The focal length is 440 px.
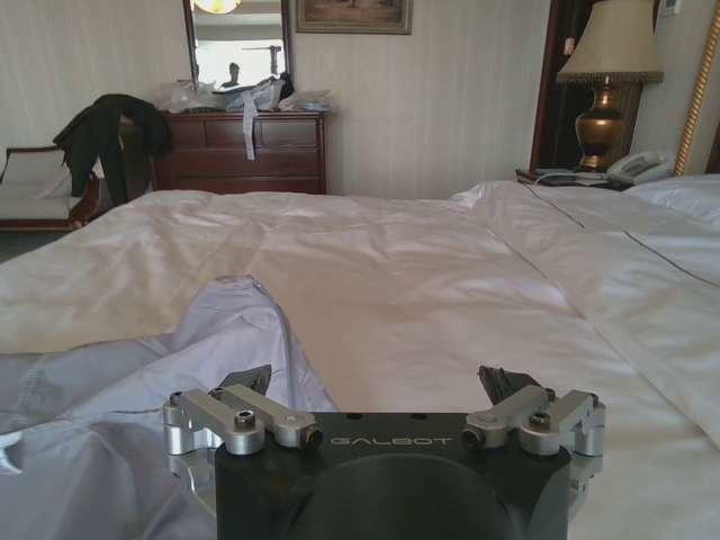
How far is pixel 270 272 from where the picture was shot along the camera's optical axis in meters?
0.807

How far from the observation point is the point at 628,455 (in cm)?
37.8

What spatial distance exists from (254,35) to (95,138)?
1300mm

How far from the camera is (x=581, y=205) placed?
1135mm

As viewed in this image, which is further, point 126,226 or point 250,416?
point 126,226

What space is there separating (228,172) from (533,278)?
2553 millimetres

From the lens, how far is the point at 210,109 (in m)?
2.834

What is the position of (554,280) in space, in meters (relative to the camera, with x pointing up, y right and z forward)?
(-0.014, 0.335, 0.739)

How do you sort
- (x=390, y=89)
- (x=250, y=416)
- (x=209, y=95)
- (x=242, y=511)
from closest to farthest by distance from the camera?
(x=242, y=511) → (x=250, y=416) → (x=209, y=95) → (x=390, y=89)

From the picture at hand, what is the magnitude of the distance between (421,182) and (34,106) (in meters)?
2.924

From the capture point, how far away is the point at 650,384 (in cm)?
47.9

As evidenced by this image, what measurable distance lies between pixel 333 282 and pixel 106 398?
1.461 feet

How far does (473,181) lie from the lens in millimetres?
3483

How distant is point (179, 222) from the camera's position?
1.189m

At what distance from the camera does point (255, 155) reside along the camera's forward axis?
2.892 metres

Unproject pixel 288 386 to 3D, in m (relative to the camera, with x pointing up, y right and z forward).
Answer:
(-0.091, -0.053, 0.349)

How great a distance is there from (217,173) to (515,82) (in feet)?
7.386

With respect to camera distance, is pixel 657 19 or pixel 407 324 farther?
pixel 657 19

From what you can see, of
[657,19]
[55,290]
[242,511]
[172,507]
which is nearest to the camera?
[242,511]

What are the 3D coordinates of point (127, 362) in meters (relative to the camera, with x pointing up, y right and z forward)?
(-0.085, -0.213, 0.410)

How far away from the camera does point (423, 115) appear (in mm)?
3306

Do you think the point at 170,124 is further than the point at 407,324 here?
Yes

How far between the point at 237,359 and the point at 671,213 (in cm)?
116.7
